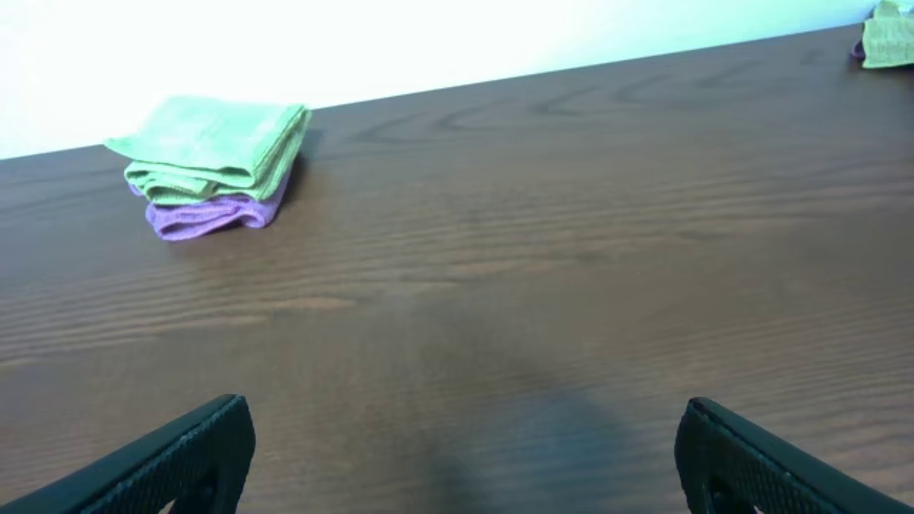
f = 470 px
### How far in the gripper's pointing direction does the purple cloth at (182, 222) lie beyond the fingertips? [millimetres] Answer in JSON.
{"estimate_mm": 303}

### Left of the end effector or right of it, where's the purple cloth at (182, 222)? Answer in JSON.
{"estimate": "left"}

